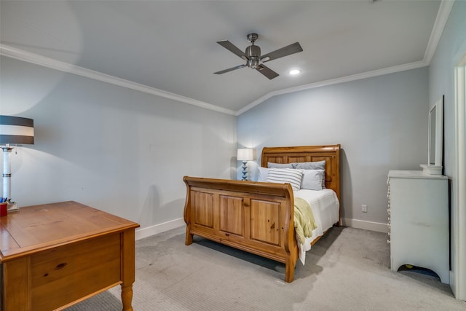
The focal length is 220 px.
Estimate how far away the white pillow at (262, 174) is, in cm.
413.3
